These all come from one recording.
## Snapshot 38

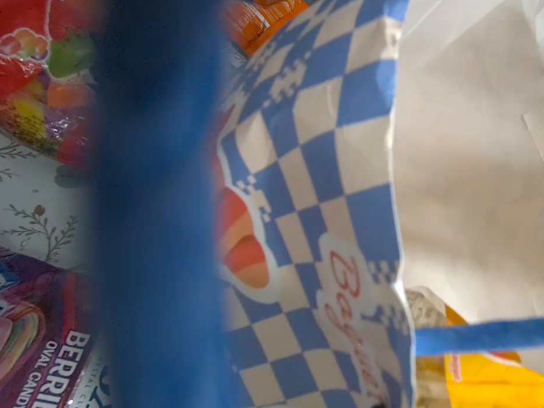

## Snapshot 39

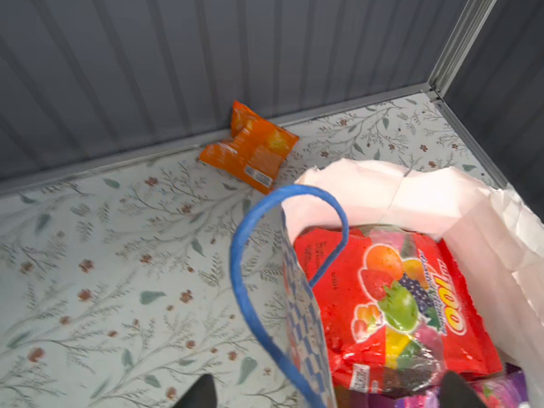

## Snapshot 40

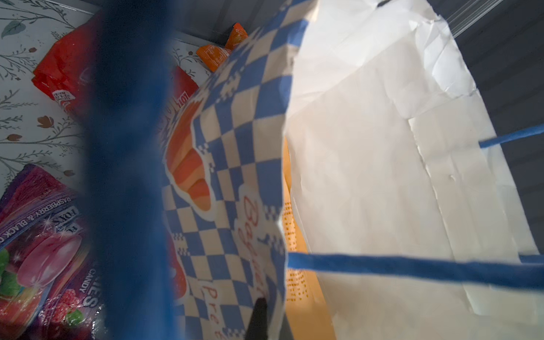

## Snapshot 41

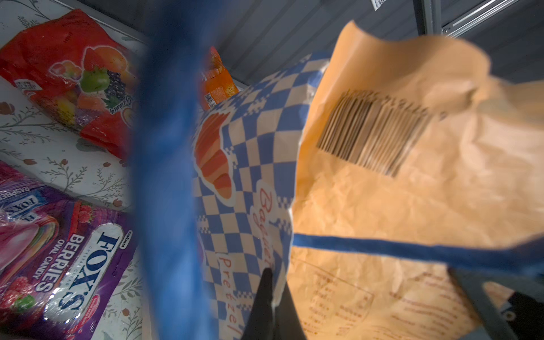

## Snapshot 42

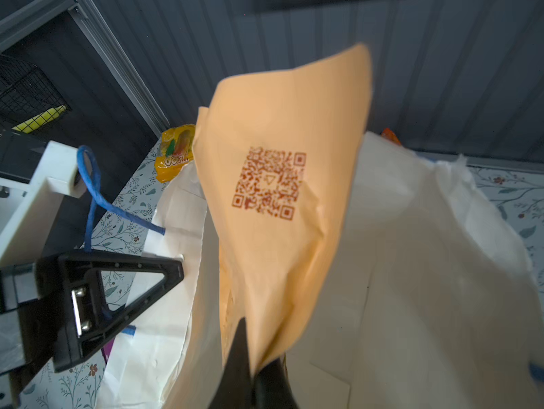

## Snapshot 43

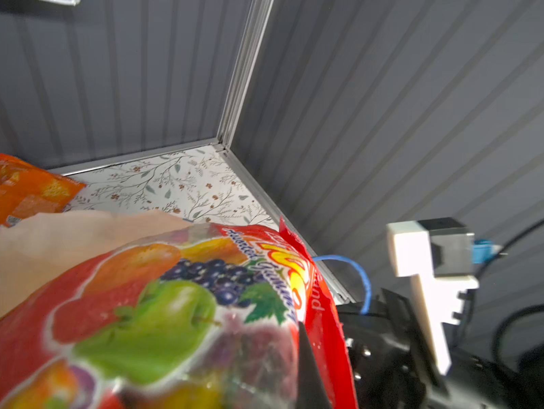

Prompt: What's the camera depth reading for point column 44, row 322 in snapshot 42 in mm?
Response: About 126 mm.

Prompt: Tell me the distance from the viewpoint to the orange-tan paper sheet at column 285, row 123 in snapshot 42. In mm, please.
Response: Estimated at 82 mm.

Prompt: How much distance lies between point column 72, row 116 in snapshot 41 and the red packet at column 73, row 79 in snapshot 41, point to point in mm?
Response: Close to 46 mm.

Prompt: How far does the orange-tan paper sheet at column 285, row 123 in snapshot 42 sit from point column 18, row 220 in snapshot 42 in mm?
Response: Somewhere around 170 mm.

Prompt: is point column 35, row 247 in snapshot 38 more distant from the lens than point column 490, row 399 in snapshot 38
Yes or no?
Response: yes

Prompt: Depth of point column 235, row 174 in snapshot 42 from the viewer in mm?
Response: Around 90 mm.

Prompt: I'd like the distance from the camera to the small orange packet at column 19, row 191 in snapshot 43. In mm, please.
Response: It's about 439 mm away.

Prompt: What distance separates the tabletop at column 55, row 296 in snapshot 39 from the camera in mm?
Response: 451 mm.

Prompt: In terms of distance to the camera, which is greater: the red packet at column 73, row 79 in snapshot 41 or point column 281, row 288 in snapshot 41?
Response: The red packet at column 73, row 79 in snapshot 41 is the farther one.

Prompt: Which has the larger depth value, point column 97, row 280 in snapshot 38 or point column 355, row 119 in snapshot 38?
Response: Farther: point column 97, row 280 in snapshot 38

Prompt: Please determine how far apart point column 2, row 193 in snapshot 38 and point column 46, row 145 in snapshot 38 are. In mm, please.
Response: Approximately 42 mm.

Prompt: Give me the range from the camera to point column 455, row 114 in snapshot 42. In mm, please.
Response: The depth is 459 mm.

